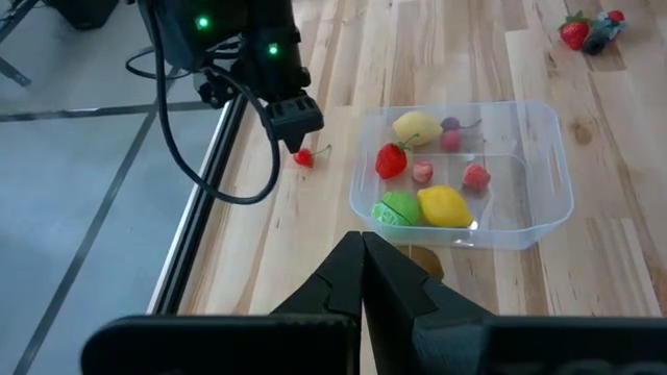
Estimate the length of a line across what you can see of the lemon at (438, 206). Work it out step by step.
Real size ≈ 4.8 cm
Edges: (421, 206), (467, 206)
Apparent size = 467 - 421 = 46 px
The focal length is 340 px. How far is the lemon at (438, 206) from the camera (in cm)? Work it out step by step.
Distance = focal length × real size / apparent size = 340 × 4.8 / 46 = 35.5 cm
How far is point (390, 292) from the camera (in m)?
0.071
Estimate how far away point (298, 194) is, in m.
0.445
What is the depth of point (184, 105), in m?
1.934
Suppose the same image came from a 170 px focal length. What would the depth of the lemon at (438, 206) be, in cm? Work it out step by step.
Distance = focal length × real size / apparent size = 170 × 4.8 / 46 = 17.7 cm
